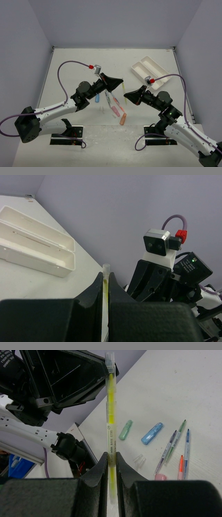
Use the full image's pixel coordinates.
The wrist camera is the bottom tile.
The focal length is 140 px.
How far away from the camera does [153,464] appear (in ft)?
1.260

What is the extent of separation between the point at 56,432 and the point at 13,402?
219 millimetres

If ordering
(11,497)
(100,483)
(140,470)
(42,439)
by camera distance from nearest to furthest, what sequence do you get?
(11,497) → (100,483) → (140,470) → (42,439)

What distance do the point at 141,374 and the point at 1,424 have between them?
598 mm

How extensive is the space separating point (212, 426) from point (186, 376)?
0.233 meters

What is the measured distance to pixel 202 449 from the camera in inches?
12.86

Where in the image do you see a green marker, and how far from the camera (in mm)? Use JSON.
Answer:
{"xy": [174, 443], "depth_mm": 371}

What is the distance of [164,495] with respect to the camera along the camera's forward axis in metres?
0.031

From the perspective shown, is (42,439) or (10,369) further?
(42,439)

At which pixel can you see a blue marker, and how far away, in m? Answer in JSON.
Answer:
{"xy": [152, 433], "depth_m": 0.425}

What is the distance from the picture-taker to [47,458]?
0.786 m

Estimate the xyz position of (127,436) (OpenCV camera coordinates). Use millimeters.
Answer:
(51, 4, 499)

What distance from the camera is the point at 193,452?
0.335 metres

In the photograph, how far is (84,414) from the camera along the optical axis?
31.81 inches

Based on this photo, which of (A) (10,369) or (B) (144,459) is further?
(B) (144,459)

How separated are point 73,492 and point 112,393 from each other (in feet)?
0.344

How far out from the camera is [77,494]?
0.033 m

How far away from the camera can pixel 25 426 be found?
444 mm

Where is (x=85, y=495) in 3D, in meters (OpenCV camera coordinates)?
(-0.009, 0.018, 0.041)
